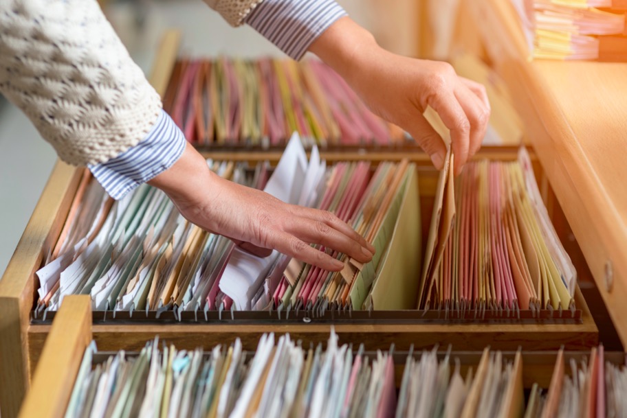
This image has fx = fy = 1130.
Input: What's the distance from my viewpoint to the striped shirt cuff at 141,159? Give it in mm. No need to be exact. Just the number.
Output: 1046
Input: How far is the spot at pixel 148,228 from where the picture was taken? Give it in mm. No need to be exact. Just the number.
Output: 1198
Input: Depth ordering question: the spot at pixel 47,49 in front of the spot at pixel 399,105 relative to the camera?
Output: Yes.
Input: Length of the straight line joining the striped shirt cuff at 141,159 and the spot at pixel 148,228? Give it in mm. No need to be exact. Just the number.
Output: 167
